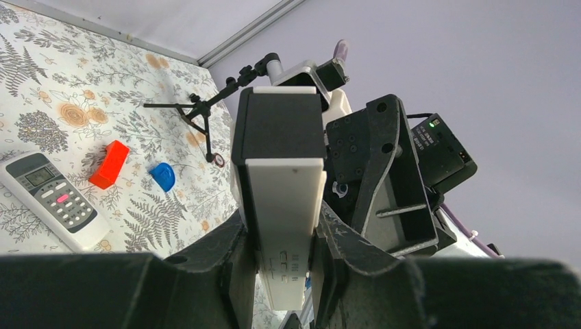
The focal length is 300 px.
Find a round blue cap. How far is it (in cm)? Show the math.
Position in the image: (163, 176)
Endpoints: (157, 166), (173, 186)
Size in pixels = sqrt((173 - 157)^2 + (186 - 166)^2) = 26 px
True size: about 4.6 cm
Depth = focal length * true size / size in pixels = 300 * 4.6 / 26 = 53.1 cm
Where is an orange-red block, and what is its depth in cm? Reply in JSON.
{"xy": [109, 163], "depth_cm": 42.9}
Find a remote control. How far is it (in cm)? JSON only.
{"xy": [51, 199], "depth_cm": 34.5}
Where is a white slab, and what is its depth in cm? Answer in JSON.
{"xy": [285, 192], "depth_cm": 8.0}
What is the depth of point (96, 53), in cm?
53.5
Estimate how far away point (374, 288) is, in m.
0.045
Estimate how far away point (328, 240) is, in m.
0.090
